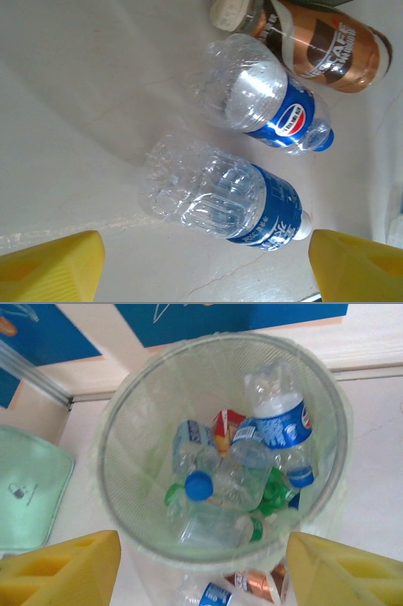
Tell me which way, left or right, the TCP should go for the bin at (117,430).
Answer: left
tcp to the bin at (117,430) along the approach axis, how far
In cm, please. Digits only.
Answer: 22.4
